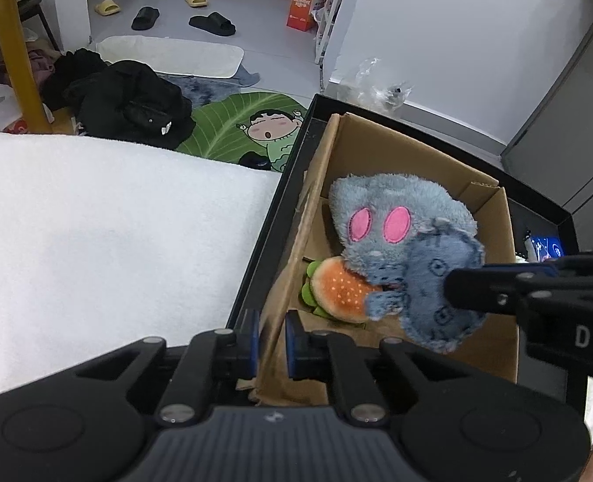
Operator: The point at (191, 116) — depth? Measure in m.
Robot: Approximately 0.940 metres.
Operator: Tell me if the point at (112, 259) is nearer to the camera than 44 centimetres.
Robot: yes
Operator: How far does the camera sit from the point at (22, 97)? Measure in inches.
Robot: I'd say 22.8 inches.
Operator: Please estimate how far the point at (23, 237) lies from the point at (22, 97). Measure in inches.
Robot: My estimate is 28.6 inches.
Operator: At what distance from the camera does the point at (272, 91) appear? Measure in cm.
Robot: Maybe 110.5 centimetres.
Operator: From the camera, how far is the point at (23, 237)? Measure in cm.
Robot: The point at (23, 237) sits about 21.2 centimetres away.
